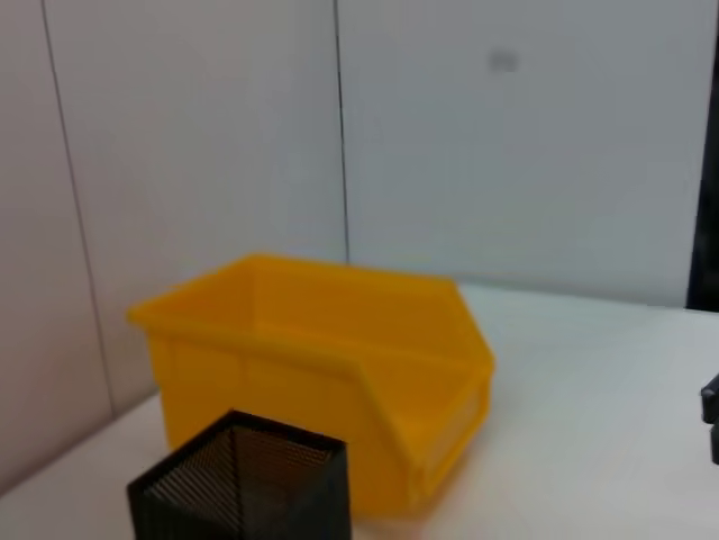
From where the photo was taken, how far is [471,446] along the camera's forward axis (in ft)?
1.65

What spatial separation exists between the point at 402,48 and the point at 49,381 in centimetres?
51.1

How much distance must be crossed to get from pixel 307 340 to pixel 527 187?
350 mm

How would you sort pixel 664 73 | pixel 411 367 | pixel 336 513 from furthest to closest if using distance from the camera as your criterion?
pixel 664 73, pixel 411 367, pixel 336 513

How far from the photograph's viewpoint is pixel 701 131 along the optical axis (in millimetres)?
681

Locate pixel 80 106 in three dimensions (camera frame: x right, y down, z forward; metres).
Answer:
(-0.200, -0.122, 0.508)

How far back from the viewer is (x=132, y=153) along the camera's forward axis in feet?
1.82

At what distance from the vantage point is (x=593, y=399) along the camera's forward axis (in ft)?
1.83

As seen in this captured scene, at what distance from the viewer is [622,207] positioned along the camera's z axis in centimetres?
73.2

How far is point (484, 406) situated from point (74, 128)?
359 mm

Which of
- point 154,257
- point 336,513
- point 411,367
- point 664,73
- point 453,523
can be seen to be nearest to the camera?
point 336,513

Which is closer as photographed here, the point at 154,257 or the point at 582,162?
the point at 154,257

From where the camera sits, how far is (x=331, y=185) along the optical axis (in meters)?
0.84

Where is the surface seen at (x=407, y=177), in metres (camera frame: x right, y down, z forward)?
(0.067, -0.115, 0.826)

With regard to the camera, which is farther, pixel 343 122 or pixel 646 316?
pixel 343 122

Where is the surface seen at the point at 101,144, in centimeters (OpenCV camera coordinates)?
(-19.2, -9.8, 52.9)

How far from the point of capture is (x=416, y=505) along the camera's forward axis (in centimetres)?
44.2

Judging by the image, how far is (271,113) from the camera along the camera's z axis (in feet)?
2.34

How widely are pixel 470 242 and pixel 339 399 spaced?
1.506 ft

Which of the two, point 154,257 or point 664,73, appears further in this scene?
point 664,73

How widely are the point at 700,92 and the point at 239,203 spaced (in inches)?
18.19

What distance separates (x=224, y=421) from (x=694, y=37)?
583 mm

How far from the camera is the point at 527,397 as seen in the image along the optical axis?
0.56 meters
